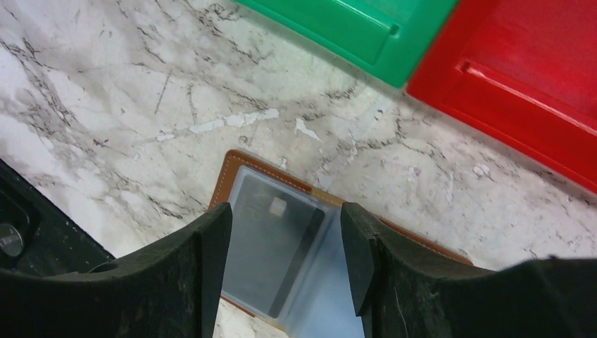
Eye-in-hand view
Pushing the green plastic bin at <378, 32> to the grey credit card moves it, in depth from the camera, farther
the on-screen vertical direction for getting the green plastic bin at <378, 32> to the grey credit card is down
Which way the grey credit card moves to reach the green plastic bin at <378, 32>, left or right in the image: right.
